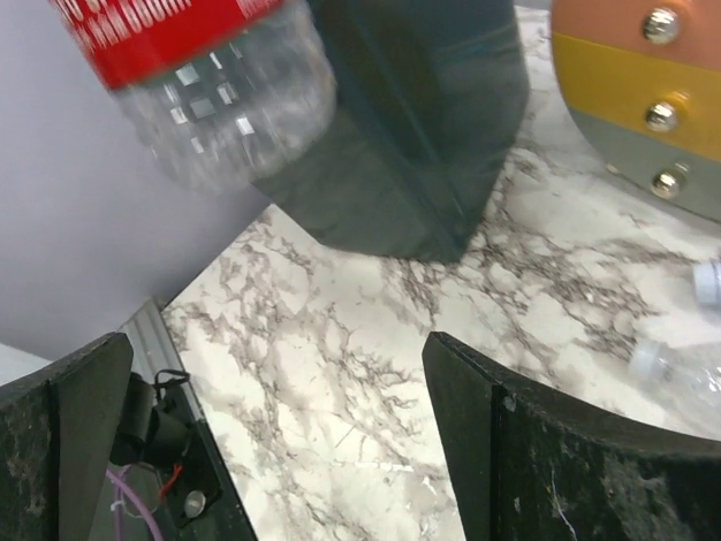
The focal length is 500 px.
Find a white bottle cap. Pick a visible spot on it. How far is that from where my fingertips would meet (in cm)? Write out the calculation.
Where the fingertips would meet: at (274, 341), depth ≈ 14.9 cm
White bottle cap: at (708, 271), depth ≈ 36.7 cm
Forward = object depth - fingertip depth = 36.7 - 14.9 = 21.8 cm
Right of the fingertips ≈ 31.3 cm
Down from the fingertips ≈ -2.5 cm
Straight-line distance = √(forward² + right² + down²) = √(21.8² + 31.3² + (-2.5)²) = 38.2 cm
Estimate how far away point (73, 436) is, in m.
0.11
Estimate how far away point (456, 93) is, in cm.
45.2
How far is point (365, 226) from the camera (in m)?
0.55
